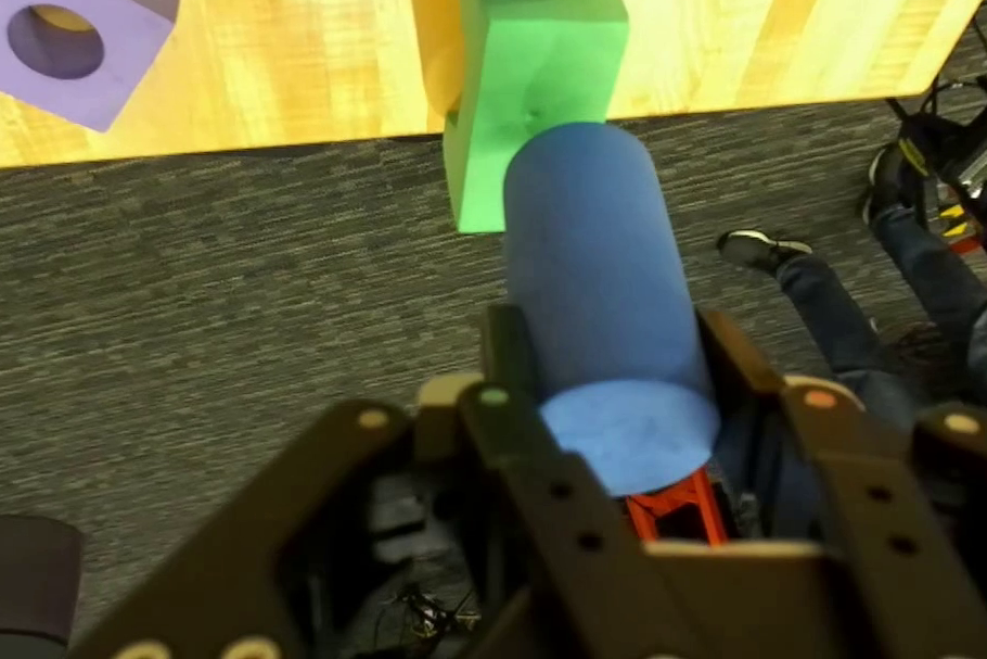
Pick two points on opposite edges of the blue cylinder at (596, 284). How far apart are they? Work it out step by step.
Real size ~ 8.9 cm
Edge pixels: (555, 129), (651, 491)
Apparent size = sqrt((651 - 555)**2 + (491 - 129)**2) = 375 px
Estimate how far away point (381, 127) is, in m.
0.461
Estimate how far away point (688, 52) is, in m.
0.448
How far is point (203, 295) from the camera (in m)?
2.338
